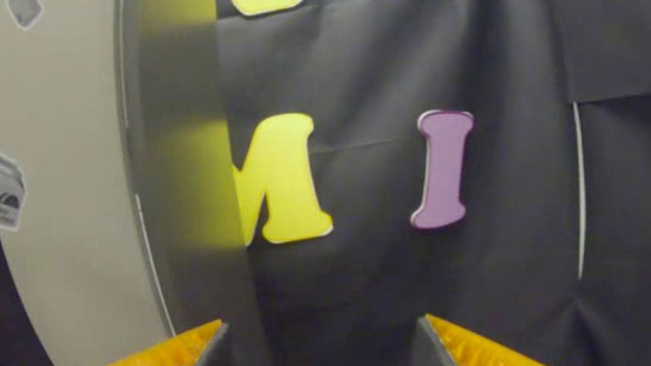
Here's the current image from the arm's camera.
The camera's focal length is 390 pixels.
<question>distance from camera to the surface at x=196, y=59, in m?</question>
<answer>0.450 m</answer>
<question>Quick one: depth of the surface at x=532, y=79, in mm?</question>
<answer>748 mm</answer>
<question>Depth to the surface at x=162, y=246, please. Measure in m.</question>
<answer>0.301 m</answer>
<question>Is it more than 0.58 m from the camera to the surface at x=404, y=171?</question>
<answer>yes</answer>
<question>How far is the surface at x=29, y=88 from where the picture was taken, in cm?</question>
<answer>17.3 cm</answer>
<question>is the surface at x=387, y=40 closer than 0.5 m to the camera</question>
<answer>no</answer>
